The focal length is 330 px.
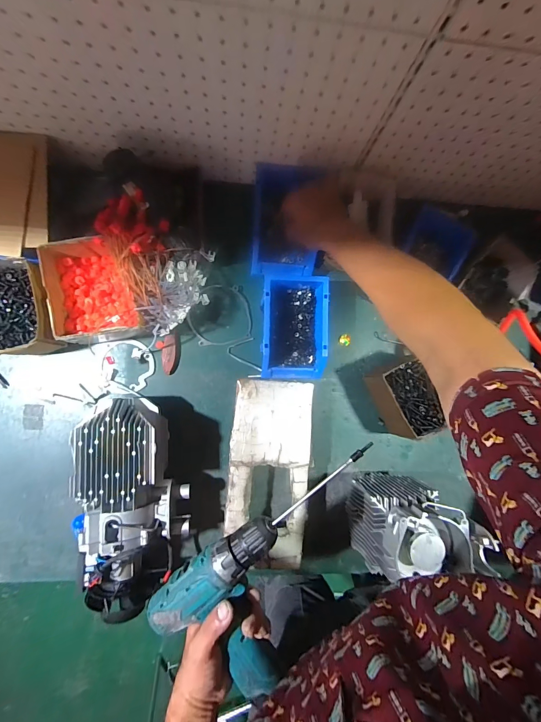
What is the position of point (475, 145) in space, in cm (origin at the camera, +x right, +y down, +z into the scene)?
(32.1, -33.8, 51.4)

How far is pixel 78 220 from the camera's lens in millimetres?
662

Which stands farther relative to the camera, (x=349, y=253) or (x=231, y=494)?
(x=231, y=494)

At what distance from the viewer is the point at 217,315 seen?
0.638 metres

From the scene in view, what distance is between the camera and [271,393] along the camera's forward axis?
580 millimetres

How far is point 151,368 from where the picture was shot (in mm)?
616

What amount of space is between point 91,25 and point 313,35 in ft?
0.788

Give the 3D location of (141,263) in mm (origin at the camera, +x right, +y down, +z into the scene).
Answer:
(-192, -144, 488)

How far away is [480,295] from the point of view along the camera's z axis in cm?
67.2

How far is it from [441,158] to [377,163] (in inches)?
4.11

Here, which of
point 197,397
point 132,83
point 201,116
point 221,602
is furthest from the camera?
point 197,397

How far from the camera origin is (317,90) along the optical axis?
0.424m

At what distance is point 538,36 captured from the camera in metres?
0.346

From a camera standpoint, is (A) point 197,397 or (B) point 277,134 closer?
(B) point 277,134

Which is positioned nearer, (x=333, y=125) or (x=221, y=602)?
(x=221, y=602)

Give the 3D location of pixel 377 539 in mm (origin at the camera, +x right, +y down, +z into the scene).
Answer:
(159, 267, 490)

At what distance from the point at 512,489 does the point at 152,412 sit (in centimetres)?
47.8

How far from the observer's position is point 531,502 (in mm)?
212

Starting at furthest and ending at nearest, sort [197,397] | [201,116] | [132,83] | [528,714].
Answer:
[197,397] > [201,116] > [132,83] > [528,714]

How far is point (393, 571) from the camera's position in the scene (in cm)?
44.6

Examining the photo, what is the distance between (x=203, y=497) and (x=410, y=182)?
0.703 metres

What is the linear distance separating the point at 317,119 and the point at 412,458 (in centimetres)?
61.2

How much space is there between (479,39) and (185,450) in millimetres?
699
